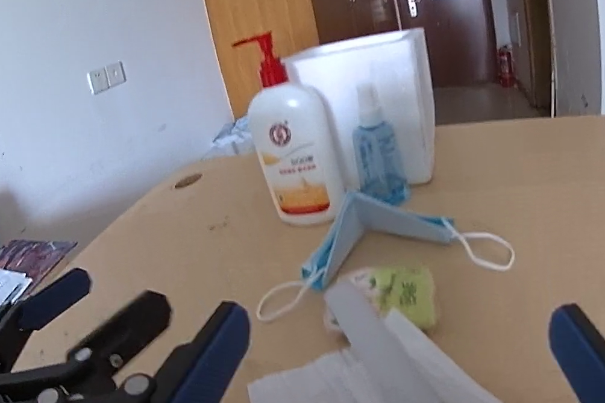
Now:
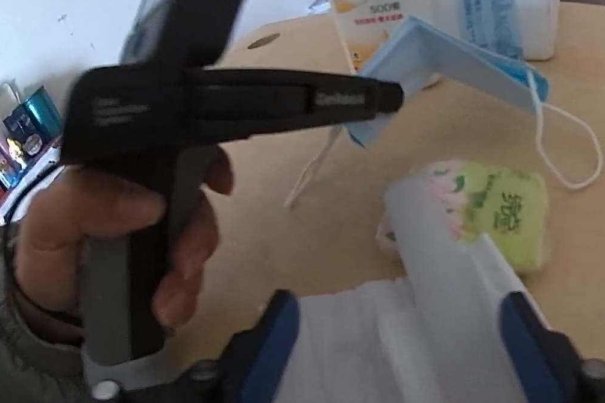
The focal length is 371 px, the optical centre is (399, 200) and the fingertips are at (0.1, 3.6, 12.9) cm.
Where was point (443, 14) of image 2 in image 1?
[345, 159]
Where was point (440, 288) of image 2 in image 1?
[374, 346]
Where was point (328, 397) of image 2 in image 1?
out of view
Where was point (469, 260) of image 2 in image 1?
[386, 327]
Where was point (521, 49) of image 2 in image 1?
[405, 179]
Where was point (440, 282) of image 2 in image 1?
[373, 342]
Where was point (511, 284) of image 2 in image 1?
[420, 337]
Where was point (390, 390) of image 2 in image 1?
out of view
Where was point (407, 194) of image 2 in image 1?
[339, 295]
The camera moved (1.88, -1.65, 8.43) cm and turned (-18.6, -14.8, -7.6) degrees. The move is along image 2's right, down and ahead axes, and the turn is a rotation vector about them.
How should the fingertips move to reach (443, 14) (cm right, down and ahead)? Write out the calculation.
Match in image 1: (345, 159)
Lens distortion: too large to triangulate
Estimated depth ≈ 28.5 cm
Right of the camera ≈ 3.7 cm
Down from the camera ≈ -15.8 cm
Offset = (right, down, depth) − fingertips = (3.7, -15.8, 28.5) − (0.1, 3.6, 12.9) = (3.6, -19.4, 15.6) cm
Between the fingers? no
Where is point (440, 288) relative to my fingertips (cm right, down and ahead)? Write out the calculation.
Match in image 1: (374, 346)
Lens distortion: too large to triangulate
Estimated depth ≈ 13.7 cm
Right of the camera = (x − centre x) × depth / focal length = (440 − 399) × 13.7 / 371 = 1.5 cm
Down from the camera = (y − centre y) × depth / focal length = (288 − 200) × 13.7 / 371 = 3.2 cm
Offset = (right, down, depth) − fingertips = (1.5, 3.2, 13.7) − (0.1, 3.6, 12.9) = (1.4, -0.4, 0.8) cm
Between the fingers? maybe
